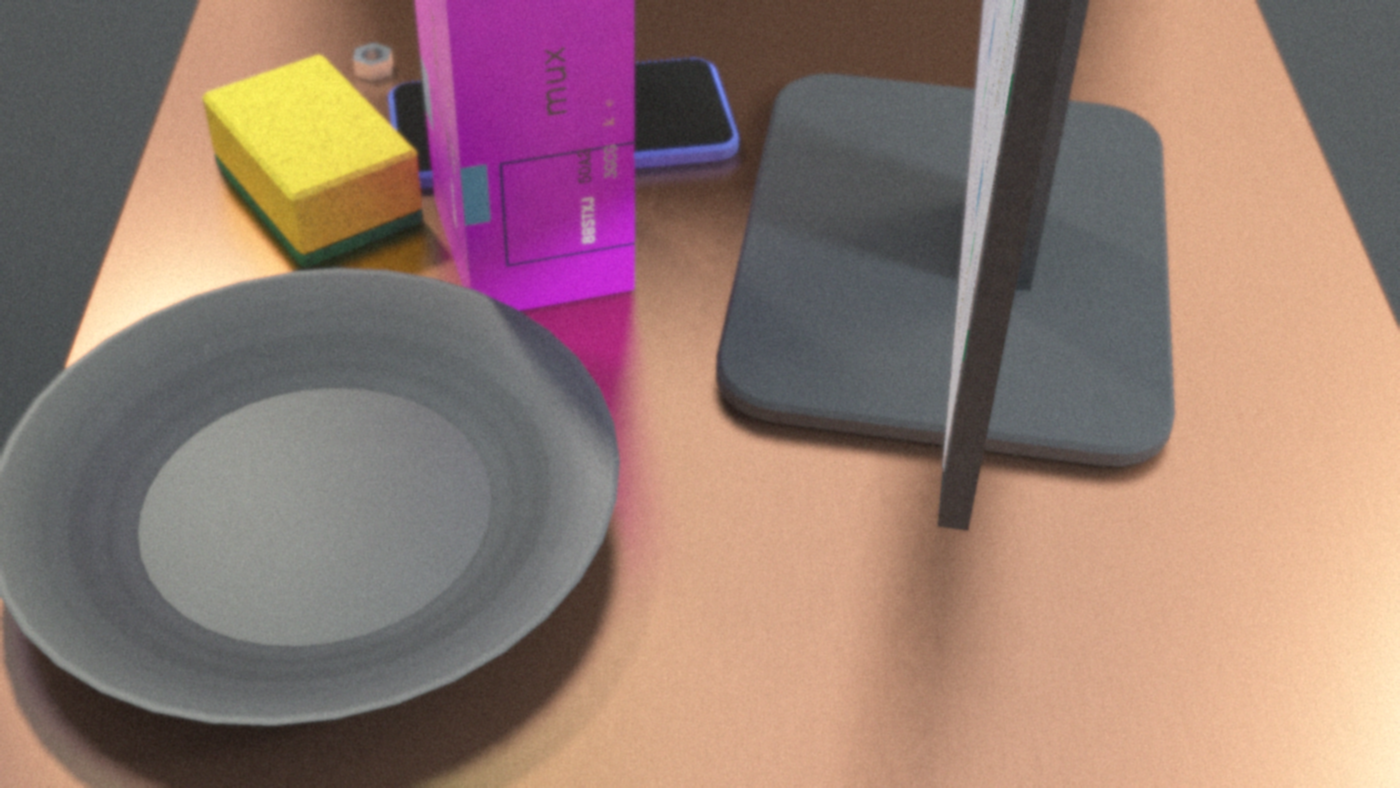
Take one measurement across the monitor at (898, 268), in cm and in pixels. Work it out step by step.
Actual size ~ 17.4 cm
Endpoints: (734, 276), (1167, 256)
Apparent size = sqrt((1167 - 734)**2 + (276 - 256)**2) = 433 px
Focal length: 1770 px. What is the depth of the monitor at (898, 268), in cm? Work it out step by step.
Depth = focal length * actual size / apparent size = 1770 * 17.4 / 433 = 71.1 cm
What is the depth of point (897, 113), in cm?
77.5
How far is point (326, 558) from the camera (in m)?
0.592
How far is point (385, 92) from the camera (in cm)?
79.5
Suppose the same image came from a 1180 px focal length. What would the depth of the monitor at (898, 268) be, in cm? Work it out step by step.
Depth = focal length * actual size / apparent size = 1180 * 17.4 / 433 = 47.4 cm
